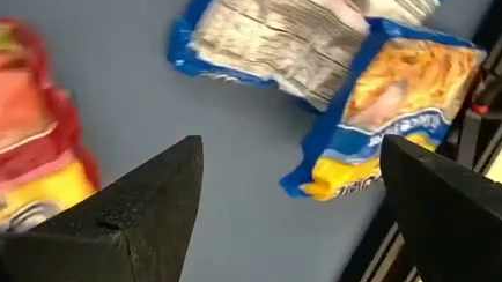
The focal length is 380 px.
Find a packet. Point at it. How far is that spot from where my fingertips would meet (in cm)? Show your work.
Where the fingertips would meet: pixel (301, 158), depth ≈ 10.9 cm
Packet: pixel (400, 95), depth ≈ 19.7 cm
Ahead = object depth − fingertip depth = 19.7 − 10.9 = 8.8 cm
Right of the fingertips ≈ 6.0 cm
Down from the fingertips ≈ -1.8 cm
Total distance = √(ahead² + right² + down²) = √(8.8² + 6.0² + (-1.8)²) = 10.8 cm
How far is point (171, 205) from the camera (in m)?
0.079
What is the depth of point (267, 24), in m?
0.193
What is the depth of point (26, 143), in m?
0.165
